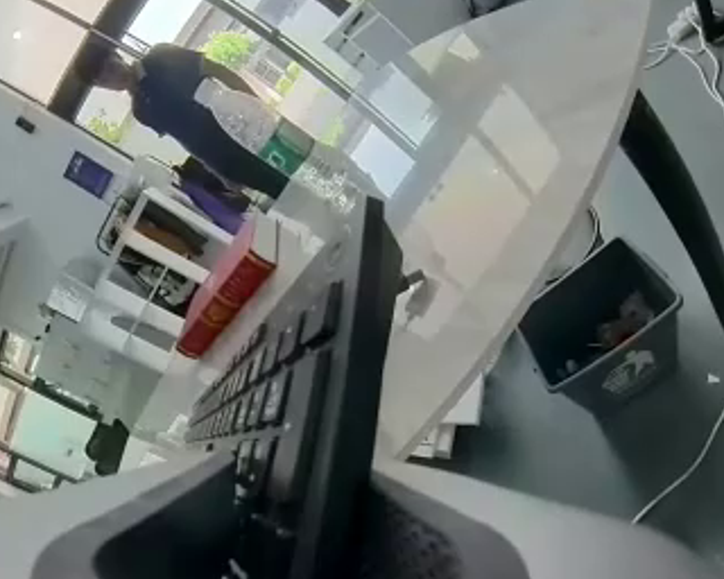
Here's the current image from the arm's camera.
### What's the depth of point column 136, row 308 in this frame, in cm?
187.8 cm.

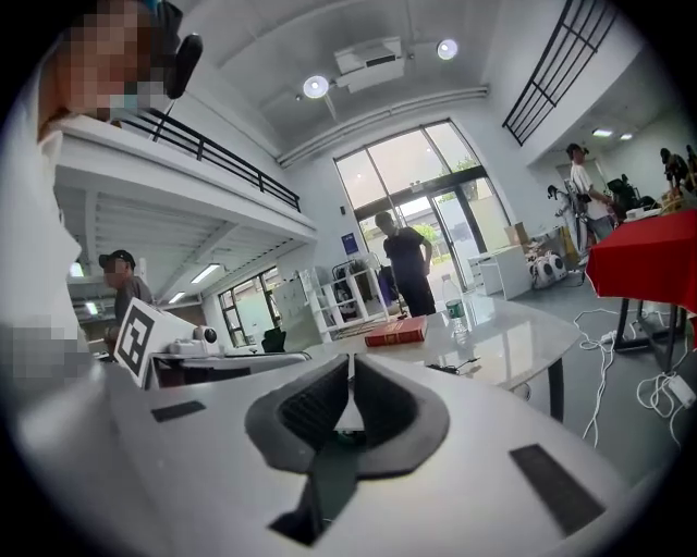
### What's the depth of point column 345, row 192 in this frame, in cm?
369.5 cm.

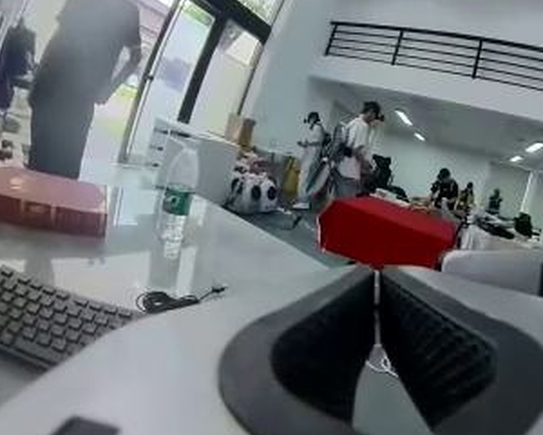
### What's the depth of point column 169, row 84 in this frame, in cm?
351.4 cm.

